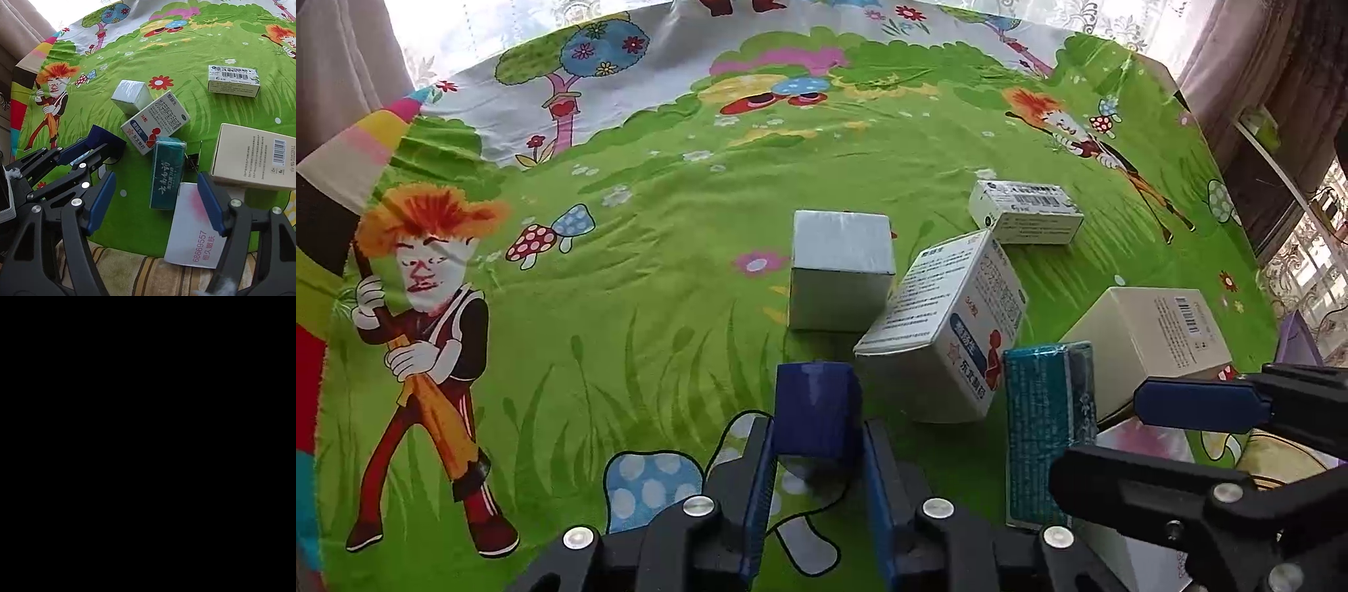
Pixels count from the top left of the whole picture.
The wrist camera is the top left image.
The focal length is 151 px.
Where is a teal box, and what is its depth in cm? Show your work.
Location: (167, 174)
Opposite edges: (152, 171), (182, 175)
Size in pixels = √((182 - 152)² + (175 - 171)²) = 30 px
True size ≈ 2.8 cm
Depth = focal length × true size / size in pixels = 151 × 2.8 / 30 = 14.1 cm
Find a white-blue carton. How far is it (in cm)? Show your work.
Location: (154, 124)
Opposite edges: (131, 141), (180, 104)
Size in pixels = √((180 - 131)² + (141 - 104)²) = 61 px
True size ≈ 6.7 cm
Depth = focal length × true size / size in pixels = 151 × 6.7 / 61 = 16.6 cm
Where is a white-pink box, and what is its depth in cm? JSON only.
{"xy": [194, 228], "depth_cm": 11.7}
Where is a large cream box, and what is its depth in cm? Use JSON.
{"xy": [258, 156], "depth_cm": 11.1}
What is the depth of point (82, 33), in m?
0.38
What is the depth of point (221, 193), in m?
0.08
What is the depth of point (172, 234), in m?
0.12
